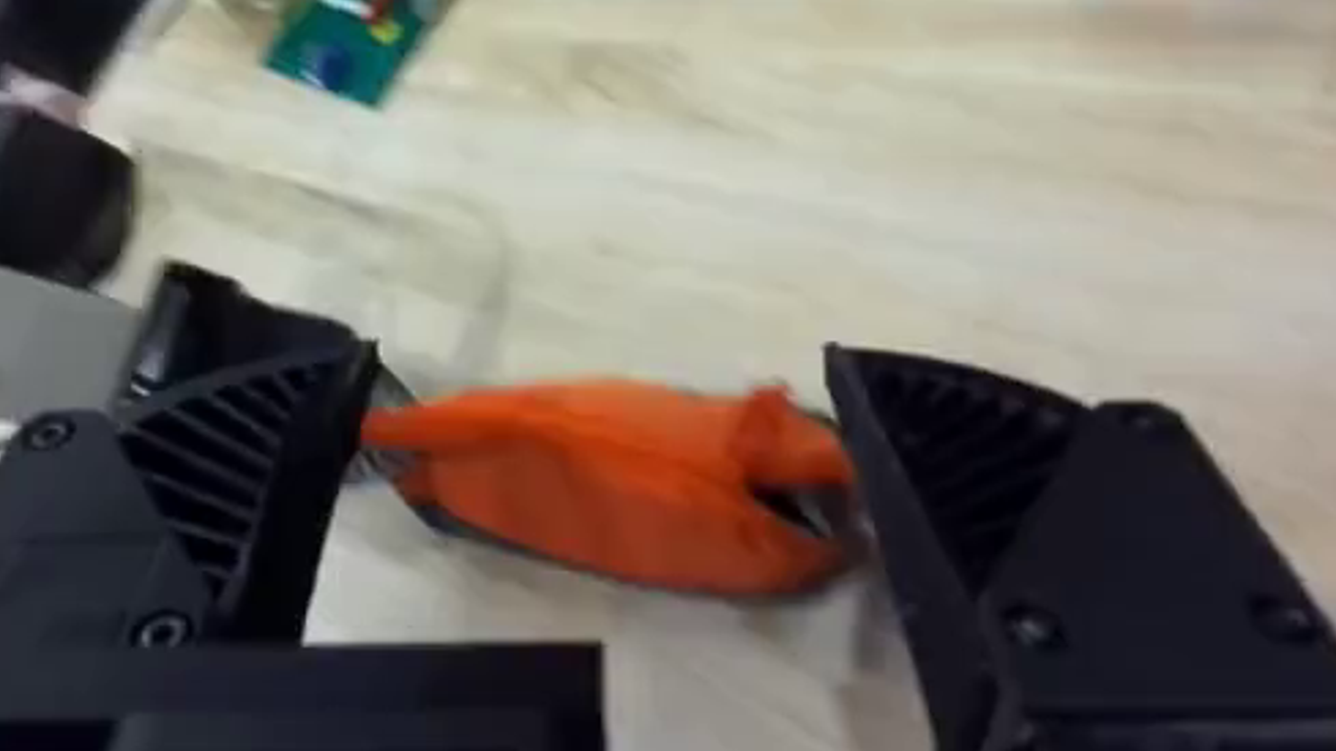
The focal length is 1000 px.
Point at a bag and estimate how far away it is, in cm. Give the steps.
Pixel: (648, 482)
Endpoints: (602, 571), (612, 380)
Size in pixels = √((612 − 602)² + (571 − 380)²) = 191 px
Actual size ≈ 8.1 cm
Distance from the camera = focal length × actual size ÷ size in pixels = 1000 × 8.1 ÷ 191 = 42.4 cm
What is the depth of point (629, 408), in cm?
41.0
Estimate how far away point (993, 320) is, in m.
0.421
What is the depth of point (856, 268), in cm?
46.4
